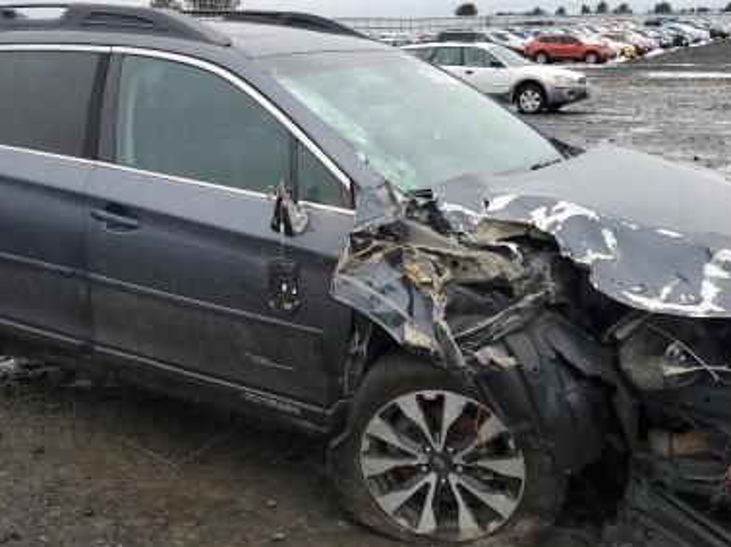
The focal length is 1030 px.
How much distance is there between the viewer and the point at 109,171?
13.9 ft

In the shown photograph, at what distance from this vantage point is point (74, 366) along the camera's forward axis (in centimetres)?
456

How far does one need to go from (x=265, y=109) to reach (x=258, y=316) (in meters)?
0.79

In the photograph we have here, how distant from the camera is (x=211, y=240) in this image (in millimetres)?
3912

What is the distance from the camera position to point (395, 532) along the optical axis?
3.78 m

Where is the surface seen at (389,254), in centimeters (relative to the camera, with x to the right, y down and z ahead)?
(8, -6, 354)

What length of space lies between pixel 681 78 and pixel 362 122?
1270 inches

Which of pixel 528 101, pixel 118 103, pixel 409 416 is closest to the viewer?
pixel 409 416

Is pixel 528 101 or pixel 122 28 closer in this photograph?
pixel 122 28

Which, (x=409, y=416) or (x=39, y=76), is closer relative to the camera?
(x=409, y=416)

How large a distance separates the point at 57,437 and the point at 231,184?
5.38 feet

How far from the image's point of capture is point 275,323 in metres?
3.82

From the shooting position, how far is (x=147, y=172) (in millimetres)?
4161

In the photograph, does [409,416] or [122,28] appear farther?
[122,28]

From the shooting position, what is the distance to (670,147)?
52.8 ft

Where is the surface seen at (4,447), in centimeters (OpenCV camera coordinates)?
(-165, 80, 464)

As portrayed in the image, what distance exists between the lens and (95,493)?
13.7ft

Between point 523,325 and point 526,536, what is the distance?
2.54ft

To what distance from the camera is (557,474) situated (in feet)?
11.6

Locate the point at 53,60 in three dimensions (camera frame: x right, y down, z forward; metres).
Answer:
(-1.38, -0.94, 4.57)

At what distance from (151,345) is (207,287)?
0.44 m

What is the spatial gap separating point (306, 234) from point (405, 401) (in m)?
0.69

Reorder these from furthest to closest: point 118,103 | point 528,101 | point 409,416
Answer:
point 528,101 → point 118,103 → point 409,416
